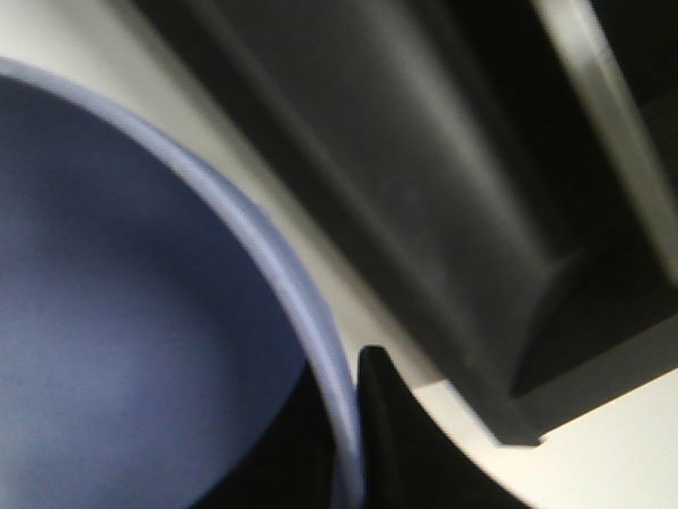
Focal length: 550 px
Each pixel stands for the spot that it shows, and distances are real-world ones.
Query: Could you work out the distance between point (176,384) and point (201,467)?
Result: 0.9 inches
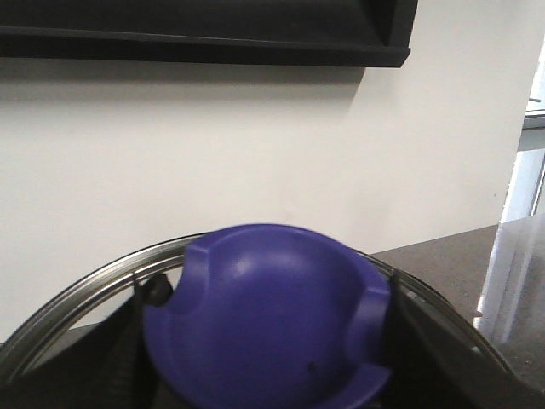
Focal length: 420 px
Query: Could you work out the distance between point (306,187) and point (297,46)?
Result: 8.2 inches
